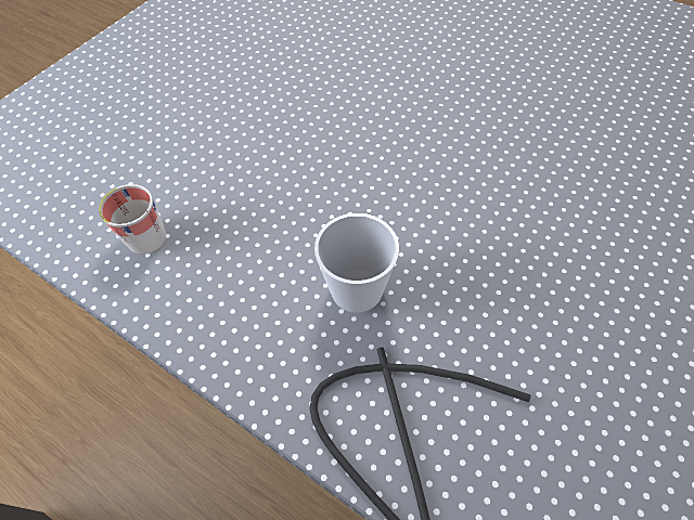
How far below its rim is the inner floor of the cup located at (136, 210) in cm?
5.6 cm
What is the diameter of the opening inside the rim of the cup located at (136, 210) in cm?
4.7 cm
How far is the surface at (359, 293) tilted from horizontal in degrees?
82 deg
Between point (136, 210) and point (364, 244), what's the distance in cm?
24.6 cm
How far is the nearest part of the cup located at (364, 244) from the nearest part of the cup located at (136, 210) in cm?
17.1 cm
